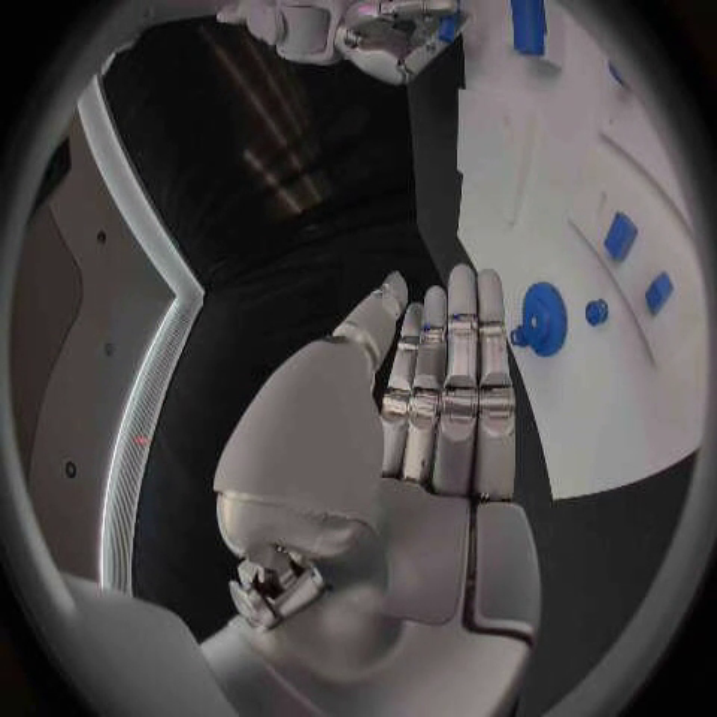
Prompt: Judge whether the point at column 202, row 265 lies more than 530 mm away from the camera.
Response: Yep

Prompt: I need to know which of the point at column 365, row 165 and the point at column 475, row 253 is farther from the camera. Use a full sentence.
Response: In this photo, of the point at column 365, row 165 and the point at column 475, row 253, the more distant one is the point at column 365, row 165.

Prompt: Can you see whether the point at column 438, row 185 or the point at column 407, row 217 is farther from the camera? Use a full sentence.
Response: Seen from the camera, of the point at column 438, row 185 and the point at column 407, row 217 the further one is the point at column 407, row 217.

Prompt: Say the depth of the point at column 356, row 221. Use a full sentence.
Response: From where the picture was taken, the point at column 356, row 221 is about 1069 mm away.

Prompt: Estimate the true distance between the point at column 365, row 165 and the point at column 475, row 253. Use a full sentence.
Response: Measured point to point, the point at column 365, row 165 and the point at column 475, row 253 are 848 mm apart.

